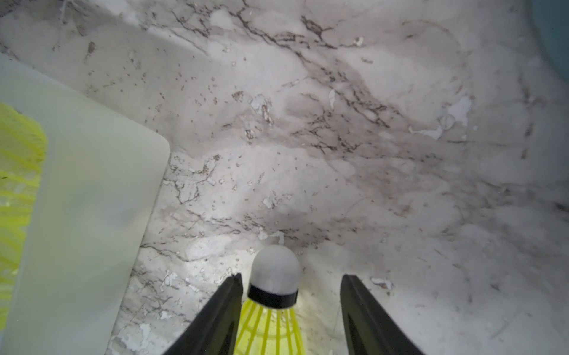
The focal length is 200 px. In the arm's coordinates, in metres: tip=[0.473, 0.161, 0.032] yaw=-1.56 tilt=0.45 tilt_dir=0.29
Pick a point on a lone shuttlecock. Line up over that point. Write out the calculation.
Lone shuttlecock: at (273, 276)
Where the gripper would land: (287, 289)
Gap right in the picture ~ -0.007 m
Gap up in the picture ~ 0.006 m
Picture right, in the arm's axes = (cos(yaw), sin(yaw)) = (cos(-1.56), sin(-1.56)) = (0.011, -1.000)
Picture up, in the arm's axes = (-sin(yaw), cos(yaw)) = (1.000, 0.011)
Move = gap right * picture right + gap up * picture up = -0.007 * (0.011, -1.000) + 0.006 * (1.000, 0.011) = (0.006, 0.007) m
New position = tip + move = (0.473, 0.161) + (0.006, 0.007) = (0.479, 0.168) m
Distance to move = sqrt(0.006**2 + 0.007**2) = 0.009 m
Already lined up (within 0.02 m)? 0.009 < 0.02, so yes
